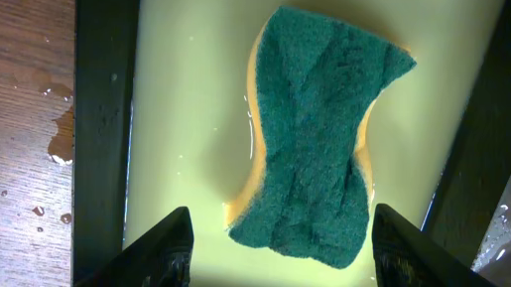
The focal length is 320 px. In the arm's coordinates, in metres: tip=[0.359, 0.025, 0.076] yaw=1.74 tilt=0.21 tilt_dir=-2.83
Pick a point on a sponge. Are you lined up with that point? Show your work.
Sponge: pixel (324, 67)
Where the gripper would land: (286, 157)
Gap right in the image ≈ 0.015 m
Gap up in the image ≈ 0.041 m
Image right, in the arm's axes = (cos(yaw), sin(yaw)) = (cos(1.74), sin(1.74)) = (-0.168, 0.986)
Image up, in the arm's axes = (-sin(yaw), cos(yaw)) = (-0.986, -0.168)
Move = gap right · image right + gap up · image up = 0.015 · (-0.168, 0.986) + 0.041 · (-0.986, -0.168) = (-0.043, 0.008) m
Goal = tip + move = (0.359, 0.025) + (-0.043, 0.008) = (0.316, 0.033) m
Distance to move = √((-0.043)² + 0.008²) = 0.044 m
Lined up (within 0.02 m)? 0.044 ≥ 0.02, so no
